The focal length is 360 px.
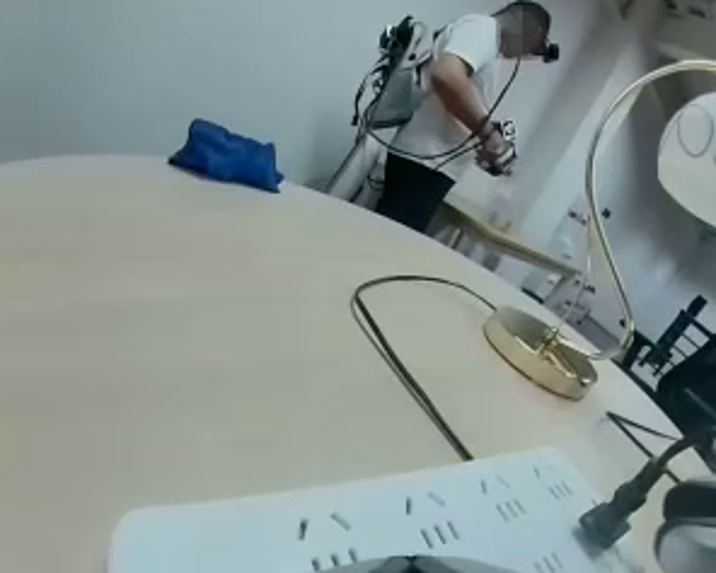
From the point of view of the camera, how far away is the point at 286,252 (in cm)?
36.8

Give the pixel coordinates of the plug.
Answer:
(608,518)

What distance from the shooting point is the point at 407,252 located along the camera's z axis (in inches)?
21.87

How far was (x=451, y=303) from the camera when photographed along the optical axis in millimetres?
425

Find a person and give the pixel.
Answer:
(451, 90)

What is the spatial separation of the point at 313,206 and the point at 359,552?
0.527 metres

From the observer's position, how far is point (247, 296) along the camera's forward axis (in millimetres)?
265

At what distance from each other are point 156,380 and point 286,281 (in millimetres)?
158

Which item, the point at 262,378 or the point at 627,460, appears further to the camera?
the point at 627,460

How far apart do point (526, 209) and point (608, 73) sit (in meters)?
1.047

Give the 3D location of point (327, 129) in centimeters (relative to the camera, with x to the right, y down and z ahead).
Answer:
(-12.9, -63.6, 150.7)

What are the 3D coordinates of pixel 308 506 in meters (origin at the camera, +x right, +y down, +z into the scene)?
(-0.020, 0.076, 0.113)

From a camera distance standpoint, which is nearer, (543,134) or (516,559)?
(516,559)

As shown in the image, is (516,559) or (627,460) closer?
(516,559)

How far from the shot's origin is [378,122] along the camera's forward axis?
4.155ft

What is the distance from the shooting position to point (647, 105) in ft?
8.130

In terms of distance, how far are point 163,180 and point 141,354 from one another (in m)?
0.336

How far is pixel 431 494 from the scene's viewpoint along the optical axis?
12.9cm

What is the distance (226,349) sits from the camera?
0.203 metres
